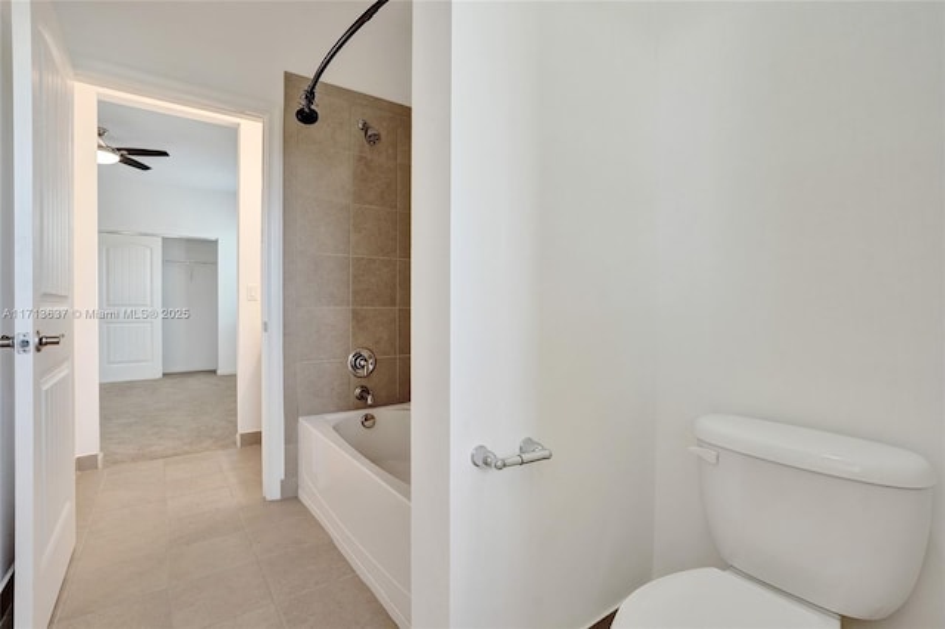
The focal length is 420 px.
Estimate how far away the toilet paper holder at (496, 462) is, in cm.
97.0
